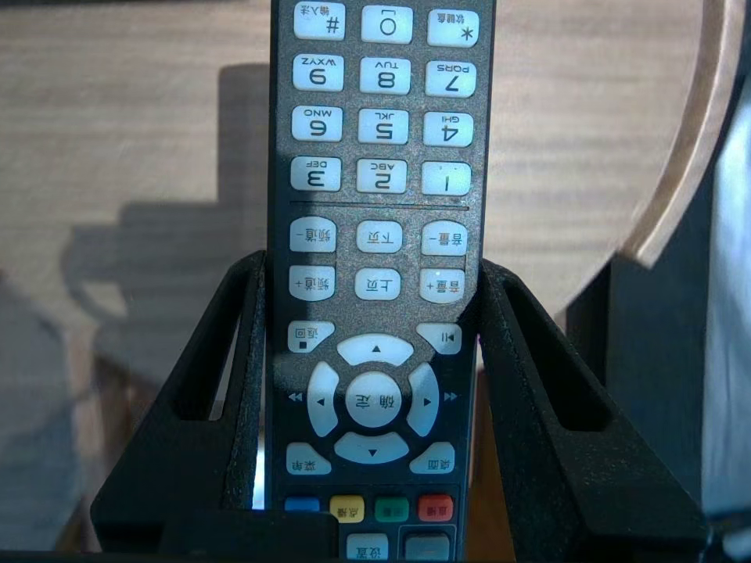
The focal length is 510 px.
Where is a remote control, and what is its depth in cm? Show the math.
Location: (381, 65)
Endpoints: (267, 276), (476, 280)
Size in the image = √((476 - 267)² + (280 - 276)²) = 209 px
Physical size ≈ 4.4 cm
Distance from the camera = focal length · physical size / size in the image = 510 · 4.4 / 209 = 10.7 cm
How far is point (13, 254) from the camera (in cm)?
22.2
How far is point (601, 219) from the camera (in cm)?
27.0
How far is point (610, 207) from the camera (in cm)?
27.1
